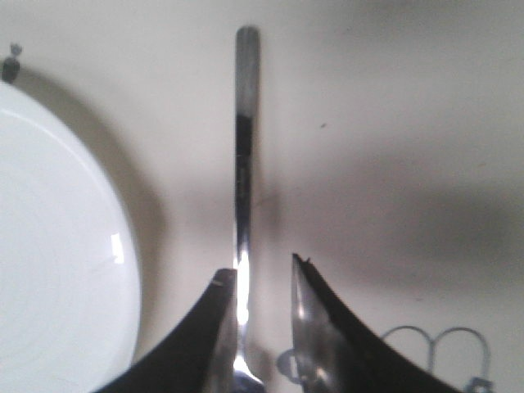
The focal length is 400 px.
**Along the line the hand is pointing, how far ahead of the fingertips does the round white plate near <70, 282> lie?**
Approx. 2.3 in.

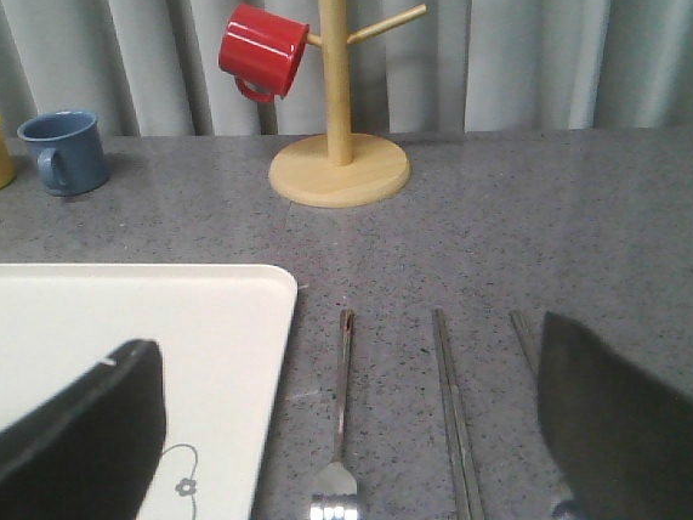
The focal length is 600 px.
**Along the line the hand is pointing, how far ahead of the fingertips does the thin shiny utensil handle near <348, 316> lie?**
Approx. 11.4 in.

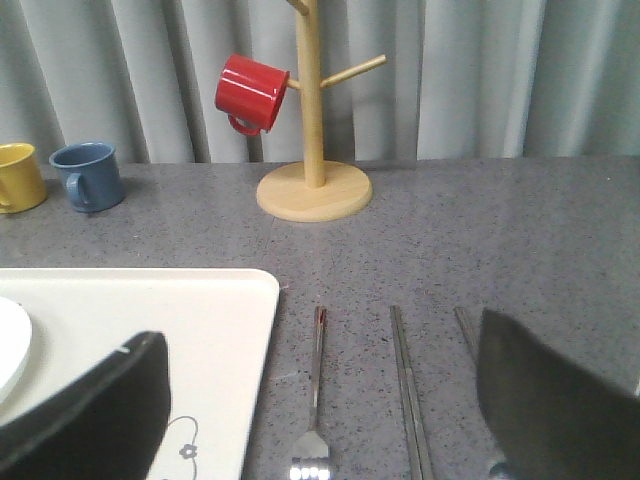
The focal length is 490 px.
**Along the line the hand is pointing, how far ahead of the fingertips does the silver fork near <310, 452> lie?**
Approx. 6.3 in.

